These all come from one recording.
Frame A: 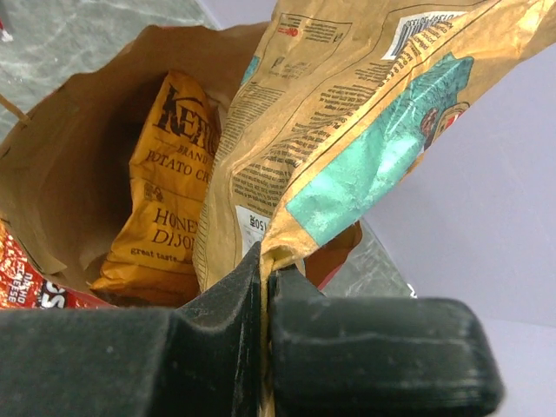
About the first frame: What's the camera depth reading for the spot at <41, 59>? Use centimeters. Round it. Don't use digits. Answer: forty-three centimetres
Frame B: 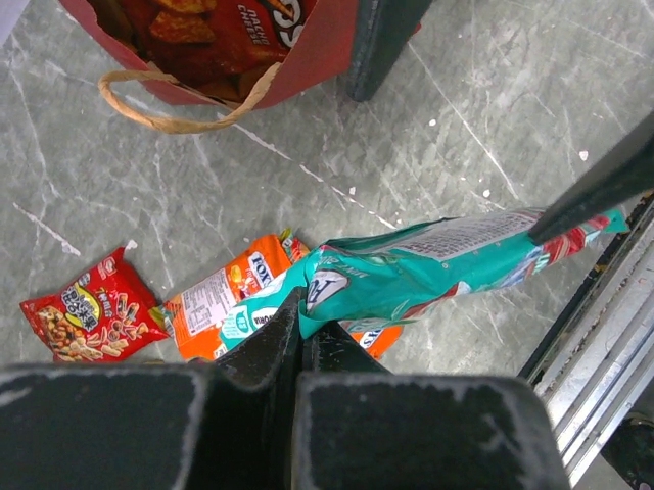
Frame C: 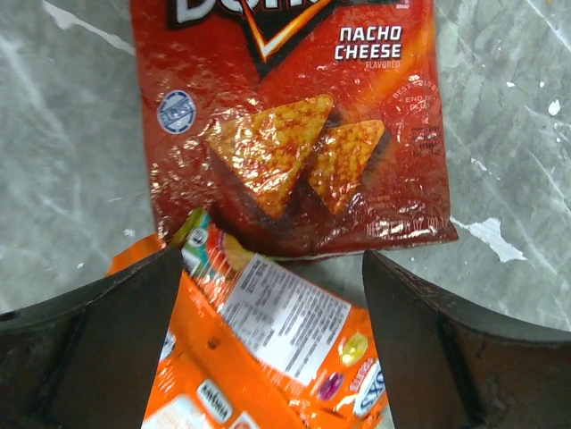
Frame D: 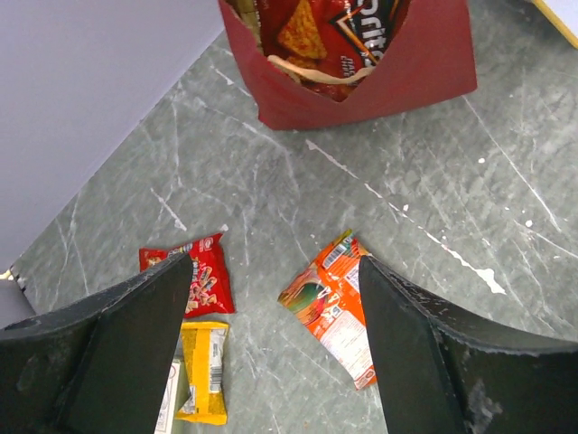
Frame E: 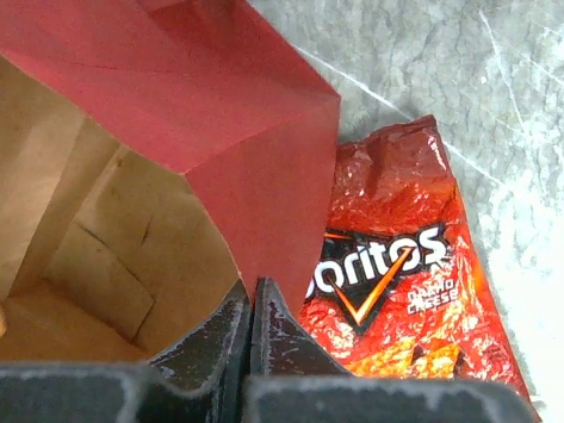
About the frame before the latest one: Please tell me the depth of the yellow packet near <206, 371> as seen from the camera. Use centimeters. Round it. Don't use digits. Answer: forty-six centimetres
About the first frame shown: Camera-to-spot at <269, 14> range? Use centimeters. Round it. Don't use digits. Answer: fifty-one centimetres
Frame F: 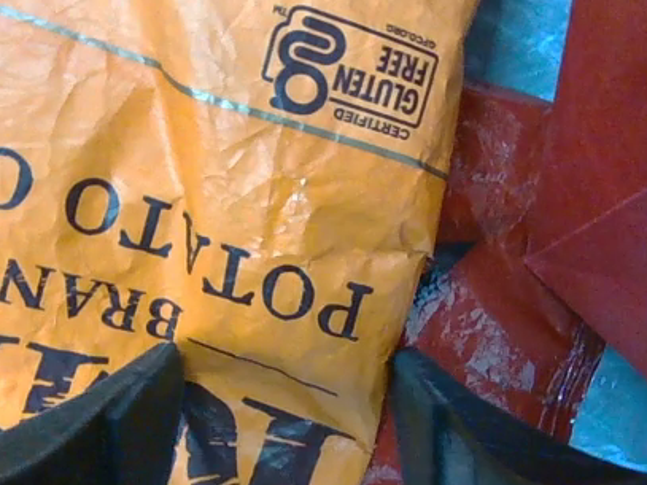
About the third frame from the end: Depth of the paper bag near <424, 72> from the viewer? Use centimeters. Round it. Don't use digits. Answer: thirty-five centimetres
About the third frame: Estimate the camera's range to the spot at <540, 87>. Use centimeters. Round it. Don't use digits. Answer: twenty centimetres
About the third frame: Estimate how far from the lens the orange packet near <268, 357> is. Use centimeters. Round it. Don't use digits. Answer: eighteen centimetres
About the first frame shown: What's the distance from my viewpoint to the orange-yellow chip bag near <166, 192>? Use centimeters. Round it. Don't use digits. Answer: forty-one centimetres
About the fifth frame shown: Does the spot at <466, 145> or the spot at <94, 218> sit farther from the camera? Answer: the spot at <94, 218>
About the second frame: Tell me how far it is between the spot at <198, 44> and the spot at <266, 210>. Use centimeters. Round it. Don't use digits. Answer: seventeen centimetres
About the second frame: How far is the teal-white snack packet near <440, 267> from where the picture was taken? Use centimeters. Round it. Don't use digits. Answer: twelve centimetres
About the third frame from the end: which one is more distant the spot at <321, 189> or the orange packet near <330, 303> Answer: the spot at <321, 189>
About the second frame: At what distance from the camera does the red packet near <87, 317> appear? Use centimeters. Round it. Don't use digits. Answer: forty-three centimetres
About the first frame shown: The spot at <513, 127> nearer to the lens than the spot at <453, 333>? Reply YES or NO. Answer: NO
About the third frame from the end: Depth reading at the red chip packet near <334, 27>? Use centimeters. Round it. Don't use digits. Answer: thirty-nine centimetres
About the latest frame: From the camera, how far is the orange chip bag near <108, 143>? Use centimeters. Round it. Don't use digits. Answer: thirteen centimetres
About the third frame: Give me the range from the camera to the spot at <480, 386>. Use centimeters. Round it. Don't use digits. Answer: six centimetres
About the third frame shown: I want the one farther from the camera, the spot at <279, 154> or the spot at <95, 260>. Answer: the spot at <95, 260>
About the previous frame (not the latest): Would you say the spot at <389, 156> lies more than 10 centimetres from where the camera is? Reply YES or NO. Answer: YES
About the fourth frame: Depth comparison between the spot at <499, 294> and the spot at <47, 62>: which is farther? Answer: the spot at <47, 62>
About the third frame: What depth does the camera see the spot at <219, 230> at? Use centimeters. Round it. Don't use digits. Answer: twenty centimetres
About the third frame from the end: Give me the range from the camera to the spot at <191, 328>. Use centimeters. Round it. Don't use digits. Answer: forty-eight centimetres
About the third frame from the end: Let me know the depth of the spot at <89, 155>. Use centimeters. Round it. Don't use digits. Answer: sixty-one centimetres
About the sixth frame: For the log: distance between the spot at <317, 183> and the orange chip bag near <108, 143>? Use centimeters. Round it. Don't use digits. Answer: five centimetres
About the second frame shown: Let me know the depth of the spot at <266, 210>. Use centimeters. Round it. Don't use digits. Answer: forty-four centimetres
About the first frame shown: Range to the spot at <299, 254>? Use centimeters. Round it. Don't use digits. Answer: eleven centimetres
